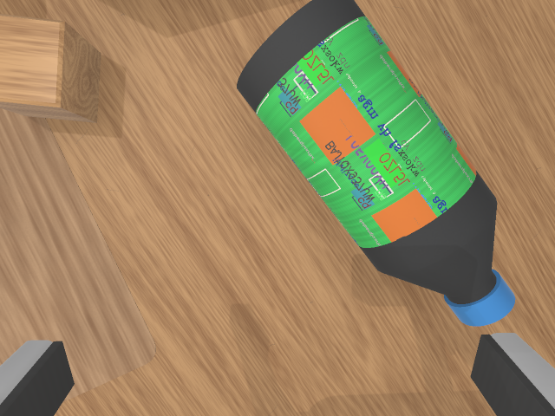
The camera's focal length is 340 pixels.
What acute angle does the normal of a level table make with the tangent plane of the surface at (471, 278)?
56 deg
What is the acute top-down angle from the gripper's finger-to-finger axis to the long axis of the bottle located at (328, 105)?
52 deg
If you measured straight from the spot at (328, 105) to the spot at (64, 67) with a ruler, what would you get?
4.8 inches
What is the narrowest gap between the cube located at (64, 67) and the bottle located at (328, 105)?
3.1 inches
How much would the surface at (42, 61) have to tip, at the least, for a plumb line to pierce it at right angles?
0 deg
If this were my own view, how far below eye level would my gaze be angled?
85 deg
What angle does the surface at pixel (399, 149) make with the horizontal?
2 deg
